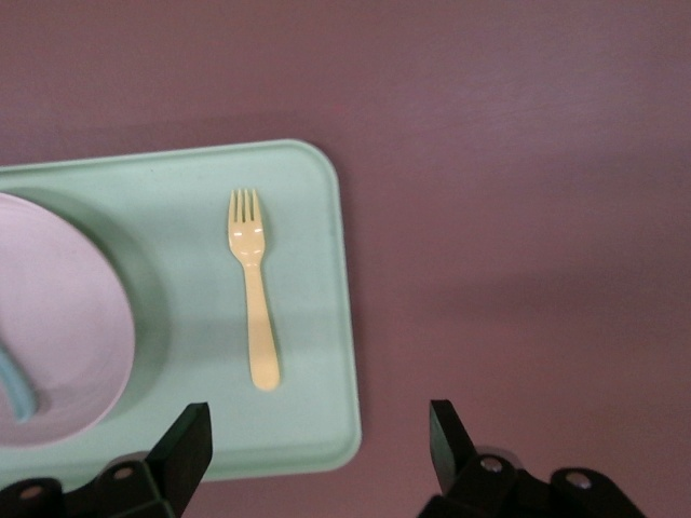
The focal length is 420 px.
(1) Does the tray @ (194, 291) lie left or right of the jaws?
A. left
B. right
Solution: A
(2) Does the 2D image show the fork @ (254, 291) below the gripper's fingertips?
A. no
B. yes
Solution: A
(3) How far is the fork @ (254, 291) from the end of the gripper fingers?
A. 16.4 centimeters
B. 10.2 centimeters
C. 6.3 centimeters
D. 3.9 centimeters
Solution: A
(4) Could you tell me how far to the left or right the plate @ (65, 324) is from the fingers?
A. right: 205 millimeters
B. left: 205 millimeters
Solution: B
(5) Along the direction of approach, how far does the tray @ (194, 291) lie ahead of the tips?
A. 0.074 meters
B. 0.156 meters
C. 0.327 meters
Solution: B
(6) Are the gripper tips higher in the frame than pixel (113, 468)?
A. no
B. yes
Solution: B
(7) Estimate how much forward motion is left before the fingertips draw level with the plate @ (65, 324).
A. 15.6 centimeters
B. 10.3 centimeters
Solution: A
